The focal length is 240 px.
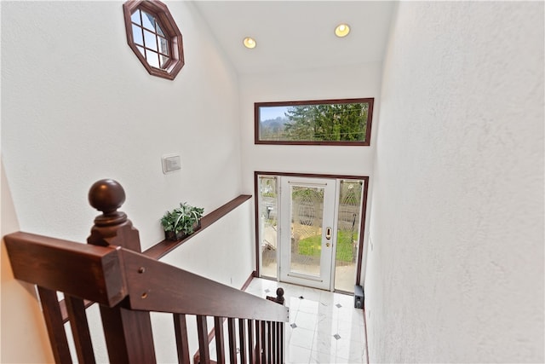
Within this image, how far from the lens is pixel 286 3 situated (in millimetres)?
2447

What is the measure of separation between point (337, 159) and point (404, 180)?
81.3 inches

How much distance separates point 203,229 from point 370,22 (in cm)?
287

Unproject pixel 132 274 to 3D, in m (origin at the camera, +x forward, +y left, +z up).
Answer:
(0.45, 0.27, -0.18)

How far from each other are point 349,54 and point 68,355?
343 centimetres

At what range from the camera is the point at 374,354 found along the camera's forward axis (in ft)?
7.35

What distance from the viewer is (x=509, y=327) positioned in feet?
1.55

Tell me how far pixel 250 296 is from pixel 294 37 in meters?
2.83

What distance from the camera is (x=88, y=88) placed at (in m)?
1.57

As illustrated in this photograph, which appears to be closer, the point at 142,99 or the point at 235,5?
the point at 142,99

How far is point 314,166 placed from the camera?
3.52 m

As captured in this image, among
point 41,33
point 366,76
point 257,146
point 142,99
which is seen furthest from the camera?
point 257,146

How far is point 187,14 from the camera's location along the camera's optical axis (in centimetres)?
251

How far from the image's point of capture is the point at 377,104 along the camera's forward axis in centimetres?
307

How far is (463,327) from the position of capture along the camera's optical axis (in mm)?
636

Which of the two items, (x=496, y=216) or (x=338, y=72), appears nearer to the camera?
(x=496, y=216)

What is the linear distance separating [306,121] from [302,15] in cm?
130

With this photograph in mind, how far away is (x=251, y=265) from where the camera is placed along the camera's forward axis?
4227 mm

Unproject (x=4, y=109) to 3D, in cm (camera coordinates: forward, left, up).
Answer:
(116, 131, 35)

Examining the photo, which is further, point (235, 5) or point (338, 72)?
point (338, 72)

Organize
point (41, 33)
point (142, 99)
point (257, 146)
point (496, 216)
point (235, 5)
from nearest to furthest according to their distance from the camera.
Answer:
point (496, 216) → point (41, 33) → point (142, 99) → point (235, 5) → point (257, 146)

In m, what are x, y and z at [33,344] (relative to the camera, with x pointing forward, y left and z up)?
(0.57, 0.57, -0.39)

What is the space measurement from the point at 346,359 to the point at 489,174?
10.4 feet
